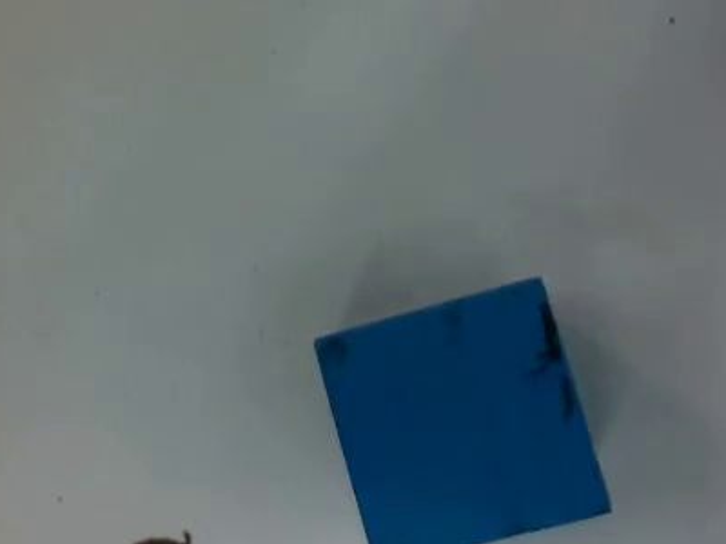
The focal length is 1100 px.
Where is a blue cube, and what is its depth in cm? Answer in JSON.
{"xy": [463, 436], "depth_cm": 22.7}
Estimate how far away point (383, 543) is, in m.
0.228
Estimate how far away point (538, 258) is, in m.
0.276
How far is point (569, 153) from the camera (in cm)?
27.7
